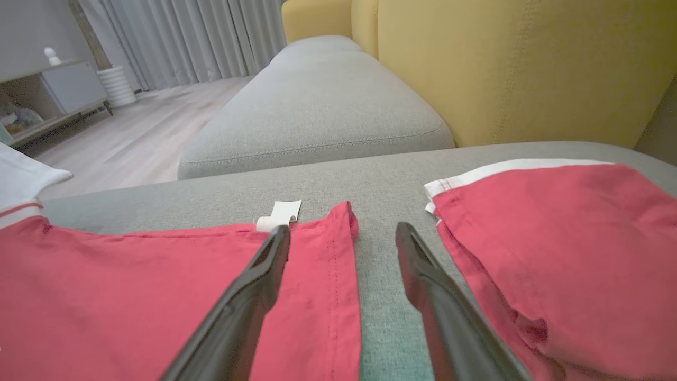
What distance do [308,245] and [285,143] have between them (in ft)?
1.115

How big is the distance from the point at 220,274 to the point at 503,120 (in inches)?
18.66

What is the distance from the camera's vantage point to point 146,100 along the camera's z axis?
2.756 meters

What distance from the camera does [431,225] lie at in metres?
0.204

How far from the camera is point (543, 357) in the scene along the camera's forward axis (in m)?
0.118

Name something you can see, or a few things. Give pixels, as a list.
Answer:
- white tag (281,214)

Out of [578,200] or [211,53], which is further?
[211,53]

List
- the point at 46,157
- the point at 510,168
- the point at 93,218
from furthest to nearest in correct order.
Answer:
1. the point at 46,157
2. the point at 93,218
3. the point at 510,168

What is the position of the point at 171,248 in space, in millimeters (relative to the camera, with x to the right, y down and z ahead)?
(-131, 29, 201)

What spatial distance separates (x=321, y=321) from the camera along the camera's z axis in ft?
0.474

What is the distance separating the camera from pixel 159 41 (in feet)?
9.701

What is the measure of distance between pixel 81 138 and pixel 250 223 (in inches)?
102.74

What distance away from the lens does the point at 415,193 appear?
0.243 meters

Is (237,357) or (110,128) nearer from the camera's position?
(237,357)

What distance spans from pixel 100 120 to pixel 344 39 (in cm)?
231.5

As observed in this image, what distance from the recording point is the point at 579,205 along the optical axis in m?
0.155

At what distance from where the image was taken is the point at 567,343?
105 millimetres

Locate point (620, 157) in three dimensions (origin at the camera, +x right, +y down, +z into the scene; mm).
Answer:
(336, -65, 296)
